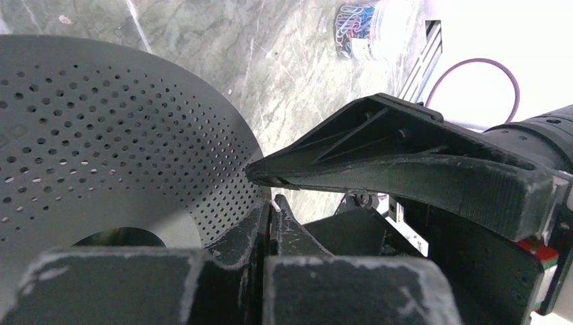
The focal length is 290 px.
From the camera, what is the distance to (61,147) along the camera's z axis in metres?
0.098

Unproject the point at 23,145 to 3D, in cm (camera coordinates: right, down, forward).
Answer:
(-8.2, -0.6, 9.0)

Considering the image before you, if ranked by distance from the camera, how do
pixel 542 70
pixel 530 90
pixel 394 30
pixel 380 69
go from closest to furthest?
pixel 394 30 < pixel 380 69 < pixel 542 70 < pixel 530 90

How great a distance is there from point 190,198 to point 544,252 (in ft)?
0.469

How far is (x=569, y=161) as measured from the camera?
4.96 inches

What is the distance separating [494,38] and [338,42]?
1.302ft

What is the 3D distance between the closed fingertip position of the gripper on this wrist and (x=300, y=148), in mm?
30

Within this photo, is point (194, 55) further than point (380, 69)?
No

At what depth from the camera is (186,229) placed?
0.475 ft

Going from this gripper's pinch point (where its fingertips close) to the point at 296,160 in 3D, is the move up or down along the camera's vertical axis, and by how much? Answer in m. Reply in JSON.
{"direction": "up", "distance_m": 0.019}

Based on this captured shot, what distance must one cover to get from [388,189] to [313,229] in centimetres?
7.0

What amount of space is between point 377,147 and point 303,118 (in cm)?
17.2

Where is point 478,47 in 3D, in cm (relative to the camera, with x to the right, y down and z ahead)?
(36.9, -22.3, 55.4)

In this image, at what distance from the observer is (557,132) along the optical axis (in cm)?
13.5

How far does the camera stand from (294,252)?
0.252 ft

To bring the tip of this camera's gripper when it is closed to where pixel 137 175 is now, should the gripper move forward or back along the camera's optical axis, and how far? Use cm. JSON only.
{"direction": "back", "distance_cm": 3.0}

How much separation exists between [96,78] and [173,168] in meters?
0.047

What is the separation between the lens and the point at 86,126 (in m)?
0.101

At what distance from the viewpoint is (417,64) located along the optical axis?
1.711 feet

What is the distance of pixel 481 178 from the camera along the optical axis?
0.093 metres

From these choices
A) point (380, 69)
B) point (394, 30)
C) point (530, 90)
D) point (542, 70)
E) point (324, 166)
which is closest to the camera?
point (324, 166)

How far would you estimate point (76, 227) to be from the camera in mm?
107

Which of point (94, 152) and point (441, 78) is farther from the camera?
point (441, 78)

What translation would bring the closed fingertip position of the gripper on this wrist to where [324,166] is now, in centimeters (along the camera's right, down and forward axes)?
(2.5, -1.7, -0.9)

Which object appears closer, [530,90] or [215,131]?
[215,131]

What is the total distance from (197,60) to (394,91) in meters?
0.366

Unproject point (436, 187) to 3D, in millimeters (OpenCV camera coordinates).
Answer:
(56, 9, 107)
